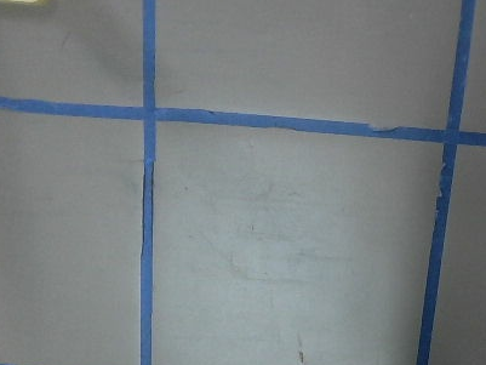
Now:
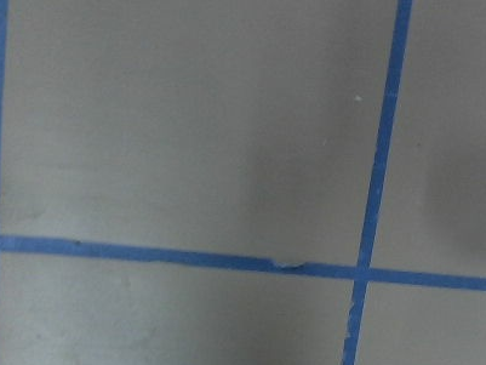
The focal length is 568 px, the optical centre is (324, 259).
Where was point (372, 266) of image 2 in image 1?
[461, 129]
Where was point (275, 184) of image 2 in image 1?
[369, 56]
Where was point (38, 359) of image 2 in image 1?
[185, 207]
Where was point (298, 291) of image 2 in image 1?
[391, 153]
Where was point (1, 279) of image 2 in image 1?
[159, 142]
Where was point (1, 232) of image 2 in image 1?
[158, 105]
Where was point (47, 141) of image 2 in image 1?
[189, 29]
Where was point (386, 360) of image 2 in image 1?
[475, 221]
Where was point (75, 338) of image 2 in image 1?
[212, 191]
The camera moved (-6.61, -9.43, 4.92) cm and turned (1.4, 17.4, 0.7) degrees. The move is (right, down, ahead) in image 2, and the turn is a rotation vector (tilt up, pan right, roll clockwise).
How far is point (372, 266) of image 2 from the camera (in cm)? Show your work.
Match in image 1: (461, 129)
Lens distortion: small
With the camera's turn undone = (461, 129) rotated by (-1.4, -17.4, -0.7) degrees = (284, 146)
Shift in y = 146 - 266 = -120 px
Pixels from centre = 146 - 259 = -113 px
Depth = (focal length × move down - pixels from centre × move ahead) / shift = (568 × (-9.43) - (-113) × 4.92) / (-120) = (-5356.24 - (-555.96)) / (-120) = -4800.28 / (-120) = 40.0 cm
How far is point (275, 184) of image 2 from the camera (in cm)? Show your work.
Match in image 1: (369, 56)
Lens distortion: small
With the camera's turn undone = (369, 56) rotated by (-1.4, -17.4, -0.7) degrees = (192, 68)
Shift in y = 68 - 184 = -116 px
Pixels from centre = 68 - 259 = -191 px
Depth = (focal length × move down - pixels from centre × move ahead) / shift = (568 × (-9.43) - (-191) × 4.92) / (-116) = (-5356.24 - (-939.72)) / (-116) = -4416.52 / (-116) = 38.1 cm
